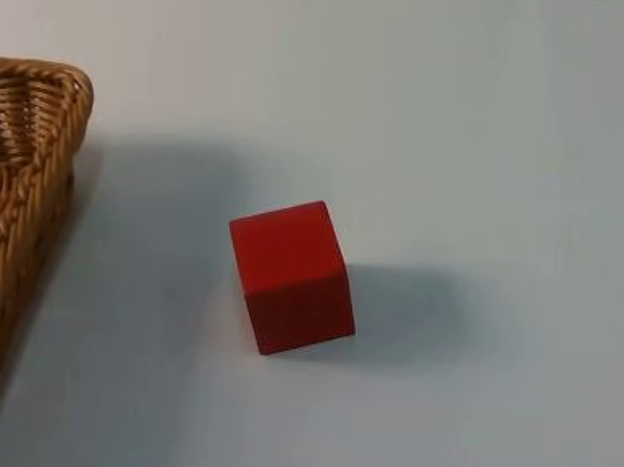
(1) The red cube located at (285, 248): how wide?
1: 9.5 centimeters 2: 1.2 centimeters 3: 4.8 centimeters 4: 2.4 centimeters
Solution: 3
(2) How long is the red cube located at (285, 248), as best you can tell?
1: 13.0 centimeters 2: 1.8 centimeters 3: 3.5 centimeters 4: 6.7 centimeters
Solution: 4
